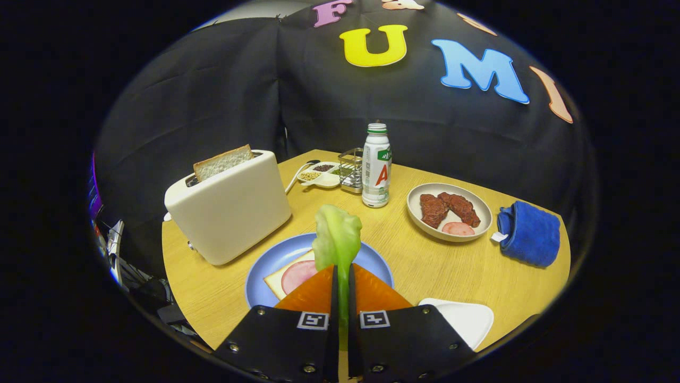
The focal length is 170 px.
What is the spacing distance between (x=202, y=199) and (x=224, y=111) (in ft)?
2.555

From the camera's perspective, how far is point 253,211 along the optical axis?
286 mm

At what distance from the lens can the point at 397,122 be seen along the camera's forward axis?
1.836ft

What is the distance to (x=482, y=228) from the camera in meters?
0.269

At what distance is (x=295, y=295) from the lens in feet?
0.294

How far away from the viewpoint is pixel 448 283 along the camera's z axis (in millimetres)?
205

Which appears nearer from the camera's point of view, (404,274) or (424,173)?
(404,274)

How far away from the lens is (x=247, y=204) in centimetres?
27.0

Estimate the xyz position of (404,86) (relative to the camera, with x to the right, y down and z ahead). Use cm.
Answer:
(20.9, -45.2, 46.4)

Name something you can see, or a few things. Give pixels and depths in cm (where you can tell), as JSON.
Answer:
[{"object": "cream toaster", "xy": [231, 210], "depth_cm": 24.5}, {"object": "blue plate", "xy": [276, 256], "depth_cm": 27.1}, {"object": "rolled blue cloth", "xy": [528, 233]}, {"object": "wooden table", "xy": [425, 266], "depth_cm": 24.6}, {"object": "white bottle", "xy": [376, 169], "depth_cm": 34.4}, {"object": "spoon", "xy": [294, 178], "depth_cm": 53.0}]

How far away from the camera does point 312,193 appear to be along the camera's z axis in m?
0.481

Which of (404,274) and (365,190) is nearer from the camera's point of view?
(404,274)

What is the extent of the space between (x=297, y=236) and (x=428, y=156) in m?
0.537

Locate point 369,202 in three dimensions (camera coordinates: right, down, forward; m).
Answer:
(0.056, 0.010, 0.400)

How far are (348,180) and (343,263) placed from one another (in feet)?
1.164

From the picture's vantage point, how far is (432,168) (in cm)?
58.0

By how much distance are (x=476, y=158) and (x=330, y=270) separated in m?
0.608

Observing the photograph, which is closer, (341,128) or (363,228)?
(363,228)
